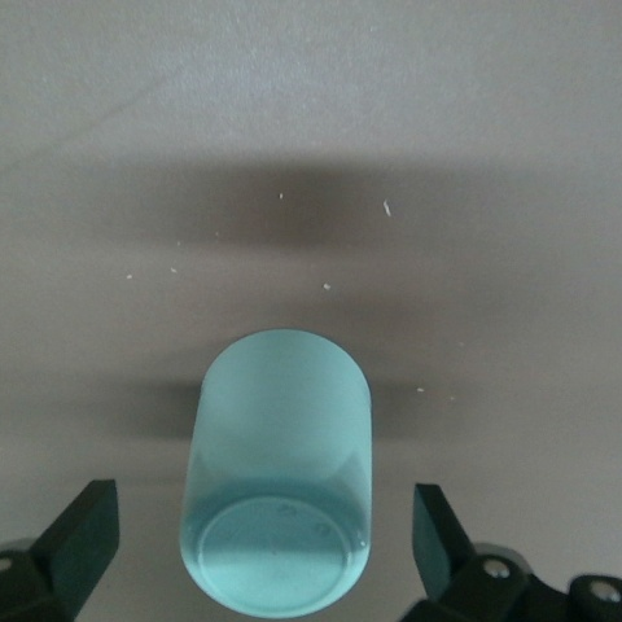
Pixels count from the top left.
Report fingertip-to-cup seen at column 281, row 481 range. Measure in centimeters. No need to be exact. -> It's 3 cm.
